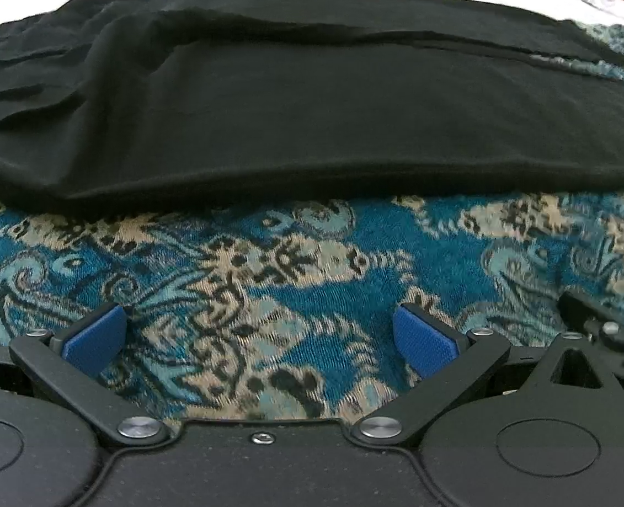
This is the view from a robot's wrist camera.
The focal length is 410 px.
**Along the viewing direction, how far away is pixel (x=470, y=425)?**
Roughly 0.063 m.

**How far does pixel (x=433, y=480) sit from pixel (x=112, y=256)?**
My estimate is 0.154 m.

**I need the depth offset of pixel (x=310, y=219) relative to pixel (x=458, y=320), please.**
Close to 0.028 m.

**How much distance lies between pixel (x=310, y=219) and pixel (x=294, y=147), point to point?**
Roughly 0.054 m in a straight line.

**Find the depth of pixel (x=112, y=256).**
About 0.162 m.

